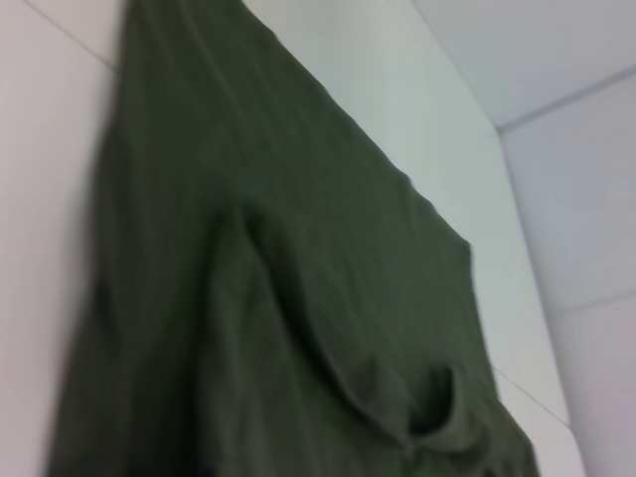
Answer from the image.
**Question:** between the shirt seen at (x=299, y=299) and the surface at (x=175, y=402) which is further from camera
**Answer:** The shirt seen at (x=299, y=299)

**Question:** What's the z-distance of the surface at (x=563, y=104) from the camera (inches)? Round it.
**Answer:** 44 in

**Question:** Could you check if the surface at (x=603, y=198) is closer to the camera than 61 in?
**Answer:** Yes

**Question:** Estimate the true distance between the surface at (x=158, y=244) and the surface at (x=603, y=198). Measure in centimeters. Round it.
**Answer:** 91 cm

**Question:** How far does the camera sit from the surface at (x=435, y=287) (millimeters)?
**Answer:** 611 mm

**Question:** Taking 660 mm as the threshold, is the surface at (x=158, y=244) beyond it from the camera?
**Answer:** No

